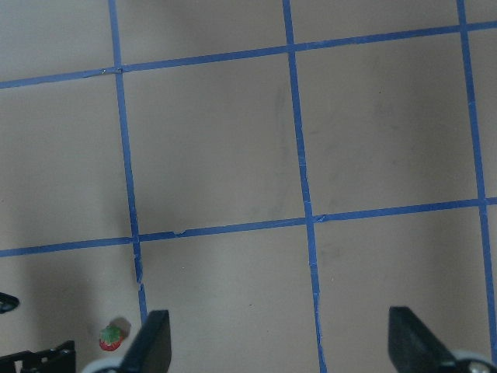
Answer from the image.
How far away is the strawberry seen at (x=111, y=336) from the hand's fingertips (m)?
0.401 m
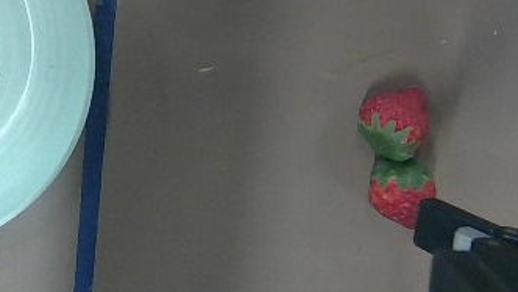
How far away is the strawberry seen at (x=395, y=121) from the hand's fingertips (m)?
0.207 m
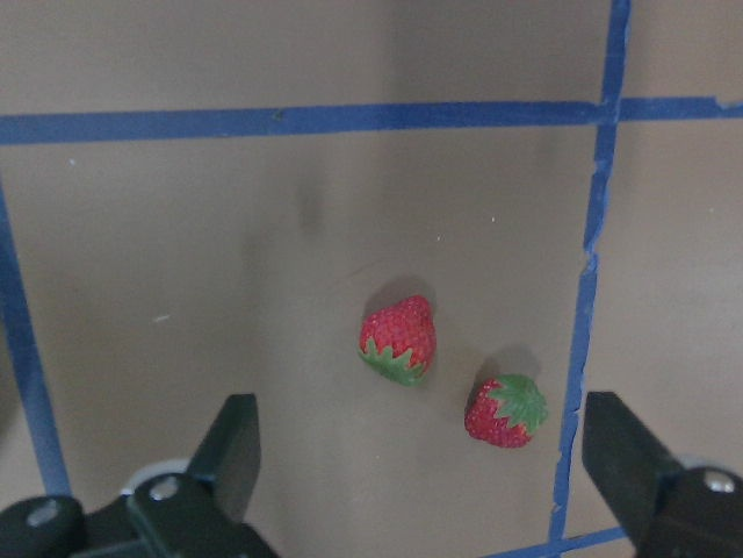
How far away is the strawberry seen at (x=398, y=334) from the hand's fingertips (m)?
0.058 m
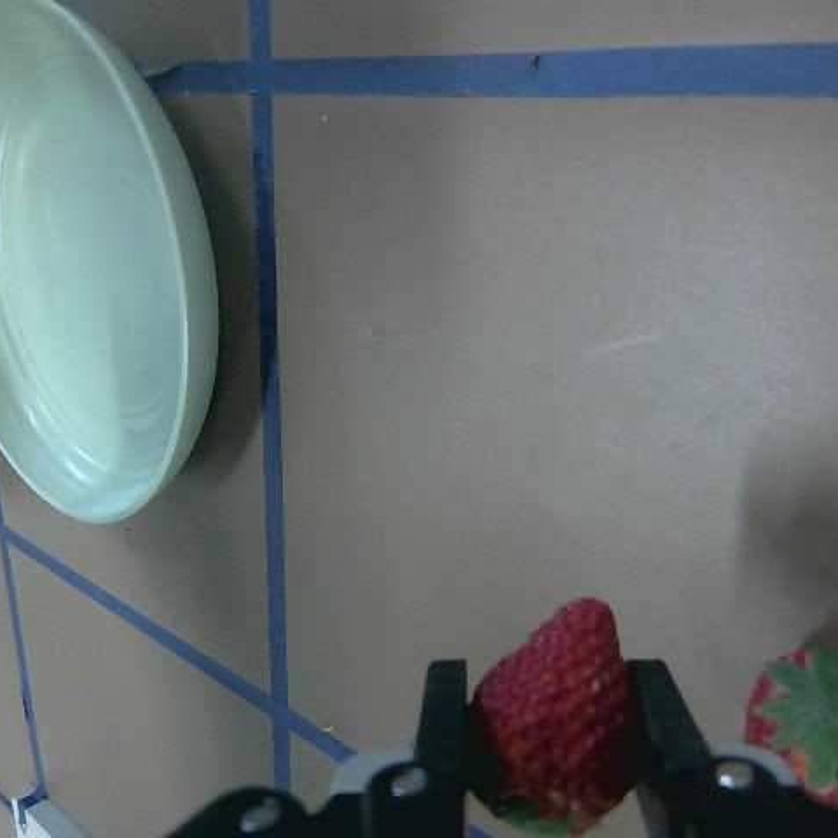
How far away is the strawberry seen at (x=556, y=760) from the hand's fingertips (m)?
0.034 m
